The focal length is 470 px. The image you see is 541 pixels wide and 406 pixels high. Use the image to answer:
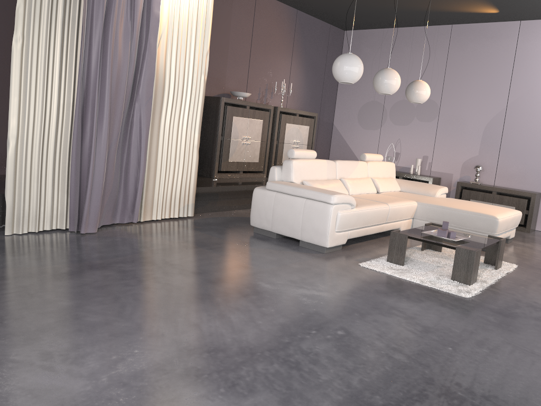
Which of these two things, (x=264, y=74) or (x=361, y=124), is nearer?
(x=264, y=74)

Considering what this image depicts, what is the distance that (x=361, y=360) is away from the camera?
2204 mm

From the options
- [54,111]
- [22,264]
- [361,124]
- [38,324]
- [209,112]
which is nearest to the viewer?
[38,324]

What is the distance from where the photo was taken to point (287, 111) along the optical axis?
718 centimetres

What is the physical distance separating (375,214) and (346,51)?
497cm

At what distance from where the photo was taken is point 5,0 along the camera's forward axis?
437 centimetres

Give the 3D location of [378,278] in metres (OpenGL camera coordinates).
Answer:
(0.82, -0.75, -3.54)

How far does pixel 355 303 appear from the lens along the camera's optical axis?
9.68 ft

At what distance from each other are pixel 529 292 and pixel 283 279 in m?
1.95

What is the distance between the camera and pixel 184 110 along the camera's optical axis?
185 inches

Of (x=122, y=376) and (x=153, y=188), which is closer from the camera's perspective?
(x=122, y=376)

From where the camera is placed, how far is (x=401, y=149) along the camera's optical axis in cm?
806

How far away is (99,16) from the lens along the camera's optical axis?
3728mm

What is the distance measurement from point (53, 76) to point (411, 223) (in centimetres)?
399

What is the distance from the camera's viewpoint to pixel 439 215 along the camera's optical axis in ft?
17.2

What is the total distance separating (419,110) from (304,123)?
200cm

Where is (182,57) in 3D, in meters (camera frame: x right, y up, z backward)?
(-0.87, 1.20, -4.60)

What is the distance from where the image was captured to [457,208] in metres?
5.12

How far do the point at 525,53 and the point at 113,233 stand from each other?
6.24m

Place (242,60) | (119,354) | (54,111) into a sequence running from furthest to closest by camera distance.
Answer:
1. (242,60)
2. (54,111)
3. (119,354)

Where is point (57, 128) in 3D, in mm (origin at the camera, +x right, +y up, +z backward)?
(-1716, 417, -3776)

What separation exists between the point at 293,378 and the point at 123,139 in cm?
290

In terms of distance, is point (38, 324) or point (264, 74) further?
point (264, 74)
